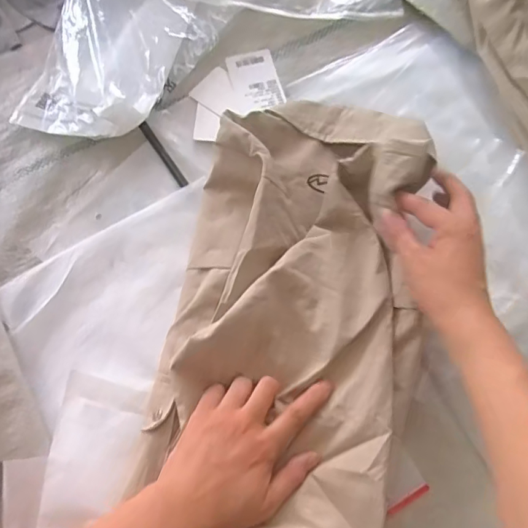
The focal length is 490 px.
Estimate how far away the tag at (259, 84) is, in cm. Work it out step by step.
Edge pixels: (245, 53), (264, 109)
True size ≈ 7.9 cm
Size in pixels = √((264 - 245)² + (109 - 53)²) = 59 px
Distance from the camera = focal length × true size / size in pixels = 490 × 7.9 / 59 = 65.6 cm
